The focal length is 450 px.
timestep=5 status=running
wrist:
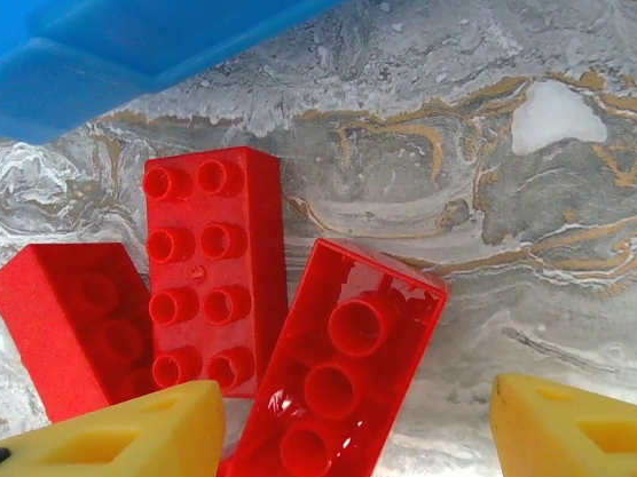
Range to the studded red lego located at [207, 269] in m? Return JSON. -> {"value_m": 0.115}
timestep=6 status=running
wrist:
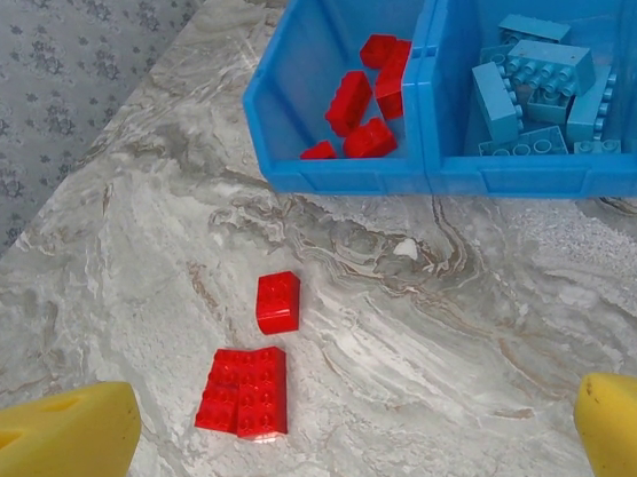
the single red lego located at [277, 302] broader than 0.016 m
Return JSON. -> {"value": true}
